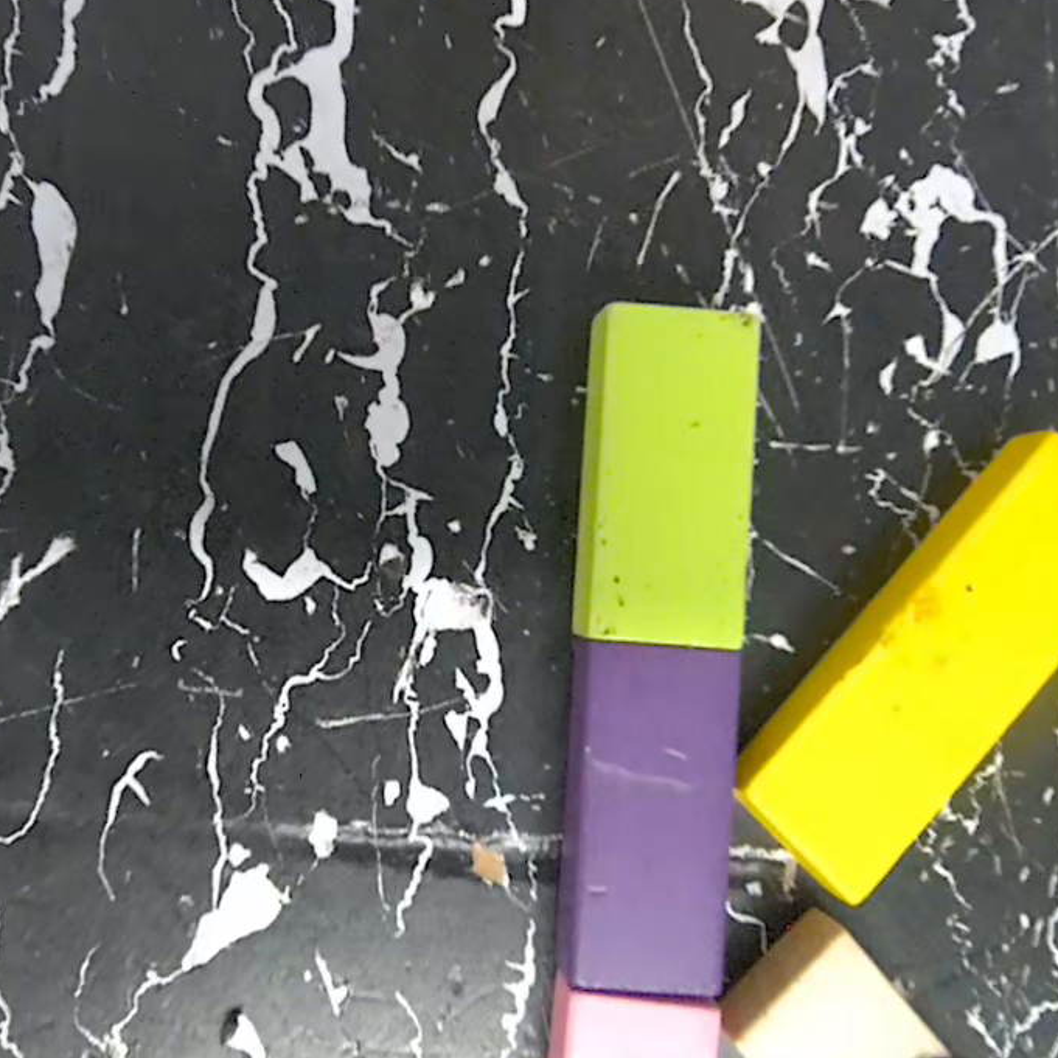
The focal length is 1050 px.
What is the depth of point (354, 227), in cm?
21.2
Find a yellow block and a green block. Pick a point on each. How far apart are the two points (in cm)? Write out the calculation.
Yellow block: at (912, 695), depth ~ 19.7 cm
Green block: at (673, 384), depth ~ 19.8 cm
Offset across the image ~ 7.1 cm
Depth offset = 19.8 - 19.7 = 0.1 cm
Distance = sqrt(offset across the image**2 + depth offset**2) = sqrt(7.1**2 + 0.1**2) = 7.1 cm
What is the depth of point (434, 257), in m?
0.212
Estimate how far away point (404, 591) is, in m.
0.209
